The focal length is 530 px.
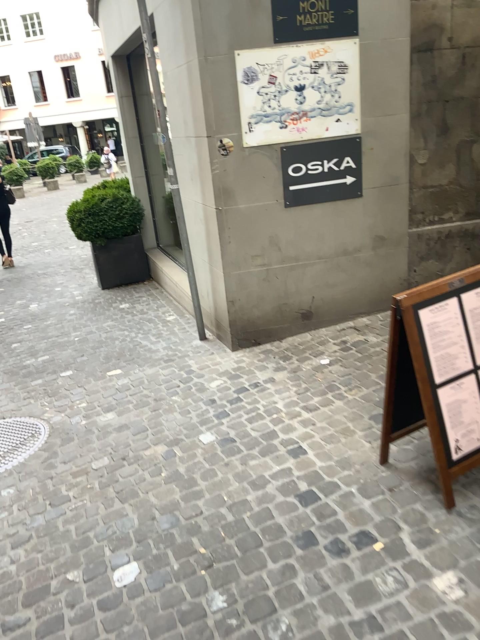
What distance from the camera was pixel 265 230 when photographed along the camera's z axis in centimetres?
372

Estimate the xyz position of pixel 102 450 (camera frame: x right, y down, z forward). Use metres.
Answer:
(-0.75, 0.75, 2.93)

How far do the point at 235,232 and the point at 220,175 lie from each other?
0.40 metres

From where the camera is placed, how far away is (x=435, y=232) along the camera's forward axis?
4.00 meters

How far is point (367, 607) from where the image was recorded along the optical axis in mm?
1715

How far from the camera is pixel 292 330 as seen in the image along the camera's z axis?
13.2 ft

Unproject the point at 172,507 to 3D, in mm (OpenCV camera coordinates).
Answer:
(-292, 854, 2350)

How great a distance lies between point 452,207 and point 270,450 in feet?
7.96

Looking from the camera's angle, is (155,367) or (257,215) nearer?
(257,215)

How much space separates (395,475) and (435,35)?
9.51ft

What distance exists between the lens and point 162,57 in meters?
3.95

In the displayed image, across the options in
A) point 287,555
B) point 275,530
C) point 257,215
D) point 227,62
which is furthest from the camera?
point 257,215

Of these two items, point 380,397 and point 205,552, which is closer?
point 205,552

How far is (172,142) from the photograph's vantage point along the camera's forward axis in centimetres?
422

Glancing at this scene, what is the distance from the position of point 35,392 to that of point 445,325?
116 inches

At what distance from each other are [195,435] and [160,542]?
32.2 inches

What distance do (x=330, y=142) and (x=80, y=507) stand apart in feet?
8.82

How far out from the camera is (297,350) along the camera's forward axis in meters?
3.76

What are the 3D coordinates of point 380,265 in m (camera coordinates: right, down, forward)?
(1.04, -0.35, 3.94)

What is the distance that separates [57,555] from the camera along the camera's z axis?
2.16m

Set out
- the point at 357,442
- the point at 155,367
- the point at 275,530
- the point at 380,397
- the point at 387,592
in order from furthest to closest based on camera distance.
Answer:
the point at 155,367 → the point at 380,397 → the point at 357,442 → the point at 275,530 → the point at 387,592

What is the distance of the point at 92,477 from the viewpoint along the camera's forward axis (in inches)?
106
